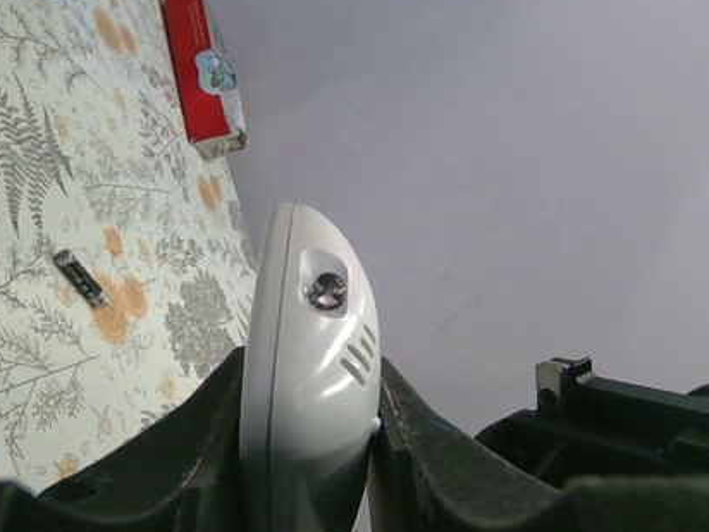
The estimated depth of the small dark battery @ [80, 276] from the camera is 37.8 centimetres.
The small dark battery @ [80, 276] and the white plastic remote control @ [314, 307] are 32.2 centimetres apart.
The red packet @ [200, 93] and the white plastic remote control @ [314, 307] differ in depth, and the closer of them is the white plastic remote control.
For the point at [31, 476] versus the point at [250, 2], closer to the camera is the point at [31, 476].
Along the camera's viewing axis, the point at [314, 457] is 8.7 centimetres out.
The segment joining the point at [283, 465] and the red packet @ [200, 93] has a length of 64.8 centimetres.
